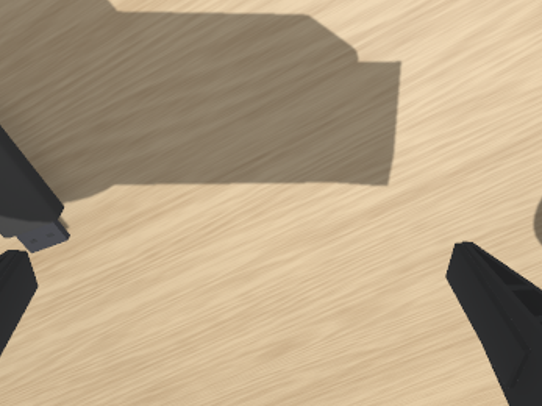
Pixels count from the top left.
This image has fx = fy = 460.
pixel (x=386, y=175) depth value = 0.150 m.
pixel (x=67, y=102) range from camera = 0.130 m.
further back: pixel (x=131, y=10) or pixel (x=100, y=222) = Pixel (x=100, y=222).
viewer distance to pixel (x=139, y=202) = 0.151 m.
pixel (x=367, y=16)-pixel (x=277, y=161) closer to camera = Pixel (x=367, y=16).
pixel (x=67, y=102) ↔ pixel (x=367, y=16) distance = 0.088 m.
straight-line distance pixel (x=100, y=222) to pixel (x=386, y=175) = 0.097 m.
